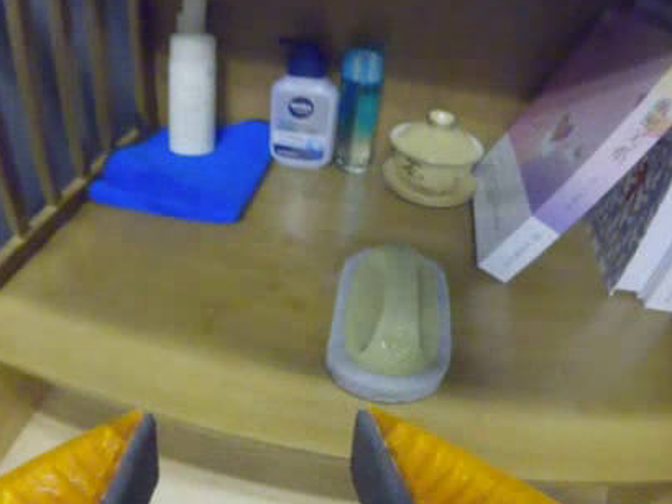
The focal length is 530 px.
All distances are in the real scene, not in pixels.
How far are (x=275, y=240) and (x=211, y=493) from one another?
0.229 m

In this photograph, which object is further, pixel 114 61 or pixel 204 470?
pixel 114 61

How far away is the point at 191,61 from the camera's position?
0.426 metres

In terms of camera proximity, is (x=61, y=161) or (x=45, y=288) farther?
(x=61, y=161)

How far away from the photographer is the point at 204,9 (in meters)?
0.409

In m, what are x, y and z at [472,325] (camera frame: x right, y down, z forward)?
(0.094, 0.059, 0.353)

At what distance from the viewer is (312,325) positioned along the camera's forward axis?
341mm

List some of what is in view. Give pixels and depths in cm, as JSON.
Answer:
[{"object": "slim teal cylinder", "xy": [359, 107], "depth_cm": 45.3}, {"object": "saucer", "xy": [434, 201], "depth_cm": 45.2}, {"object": "tall white pump bottle", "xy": [191, 71], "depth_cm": 43.1}, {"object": "oval soap dish", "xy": [391, 322], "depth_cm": 29.4}, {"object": "folded blue cloth", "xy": [184, 176], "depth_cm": 42.2}]

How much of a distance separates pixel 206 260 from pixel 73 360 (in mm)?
133

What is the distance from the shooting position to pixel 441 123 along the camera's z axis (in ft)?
1.435

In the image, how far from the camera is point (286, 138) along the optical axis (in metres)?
0.476

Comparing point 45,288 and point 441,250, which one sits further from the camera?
point 441,250

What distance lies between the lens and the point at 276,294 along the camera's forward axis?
1.186ft

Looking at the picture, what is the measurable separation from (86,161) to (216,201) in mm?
124

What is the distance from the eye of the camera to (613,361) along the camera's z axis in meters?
0.330

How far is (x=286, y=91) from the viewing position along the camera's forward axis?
1.448ft

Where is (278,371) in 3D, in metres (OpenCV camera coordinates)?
(-0.033, 0.082, 0.307)

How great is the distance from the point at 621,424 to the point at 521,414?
0.075 meters
